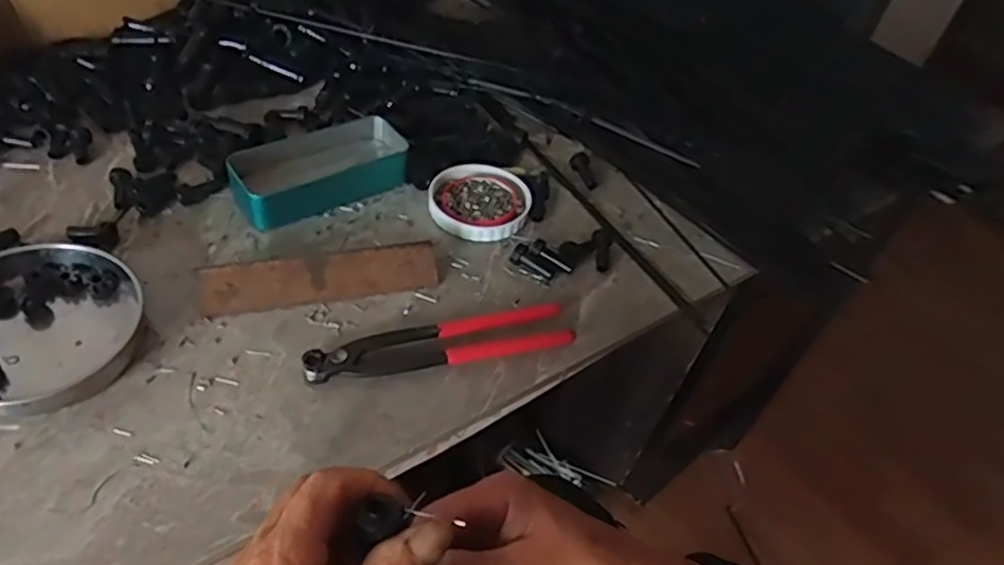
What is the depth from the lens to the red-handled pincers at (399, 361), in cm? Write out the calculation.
Opposite edges: (304, 378), (570, 330)
True span parallel to the image plane ≈ 19.7 cm
Apparent span = √((570 − 304)² + (378 − 330)²) = 270 px
Focal length ≈ 690 px
Distance from the camera = focal length × true span ÷ apparent span = 690 × 19.7 ÷ 270 = 50.3 cm
